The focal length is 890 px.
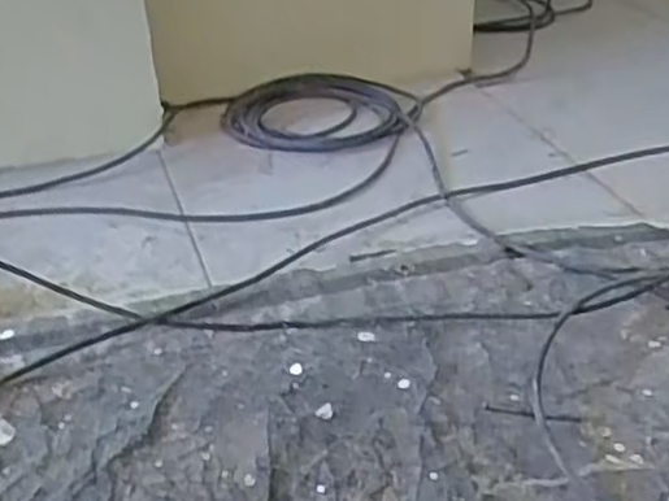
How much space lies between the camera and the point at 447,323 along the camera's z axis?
0.834 meters

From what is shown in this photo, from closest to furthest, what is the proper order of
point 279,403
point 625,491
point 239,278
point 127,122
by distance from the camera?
point 625,491 < point 279,403 < point 239,278 < point 127,122

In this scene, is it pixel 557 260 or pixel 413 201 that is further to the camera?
pixel 413 201

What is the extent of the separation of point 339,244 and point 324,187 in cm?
13.1

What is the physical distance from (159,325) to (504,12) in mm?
1018

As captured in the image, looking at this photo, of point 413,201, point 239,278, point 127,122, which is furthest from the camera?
point 127,122

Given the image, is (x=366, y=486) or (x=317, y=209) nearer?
(x=366, y=486)

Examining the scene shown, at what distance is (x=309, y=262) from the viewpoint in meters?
0.950

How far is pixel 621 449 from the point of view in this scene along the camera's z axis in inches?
27.89

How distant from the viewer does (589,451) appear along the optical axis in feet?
2.326

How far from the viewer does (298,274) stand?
3.058ft

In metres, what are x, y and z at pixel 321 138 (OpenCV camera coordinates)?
(-0.017, -0.150, 1.191)

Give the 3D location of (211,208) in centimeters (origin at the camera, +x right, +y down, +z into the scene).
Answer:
(-14.6, -5.0, 106.1)

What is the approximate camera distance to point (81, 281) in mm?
943

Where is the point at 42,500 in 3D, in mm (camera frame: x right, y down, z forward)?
(-221, 189, 678)

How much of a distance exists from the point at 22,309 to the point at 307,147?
44.2 cm

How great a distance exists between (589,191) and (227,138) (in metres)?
0.481

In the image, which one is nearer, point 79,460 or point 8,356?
point 79,460

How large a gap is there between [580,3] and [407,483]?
4.258 feet

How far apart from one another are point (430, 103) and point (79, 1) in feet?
1.621

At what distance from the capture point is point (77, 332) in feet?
2.801

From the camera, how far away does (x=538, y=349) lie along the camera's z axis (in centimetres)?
81.1

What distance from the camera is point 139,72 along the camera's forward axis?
3.682ft
